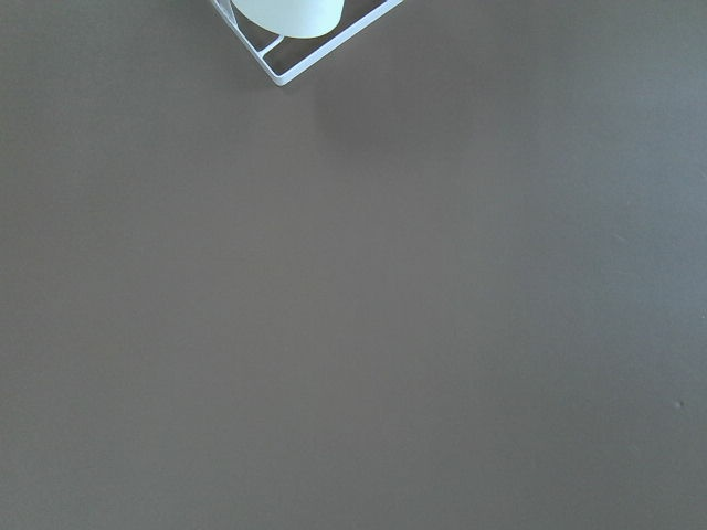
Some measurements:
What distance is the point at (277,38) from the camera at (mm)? 398 millimetres
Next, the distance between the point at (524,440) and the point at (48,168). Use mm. 413 millimetres
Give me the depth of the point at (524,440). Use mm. 387 millimetres
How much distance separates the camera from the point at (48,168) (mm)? 386 millimetres
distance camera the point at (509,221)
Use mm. 403 millimetres
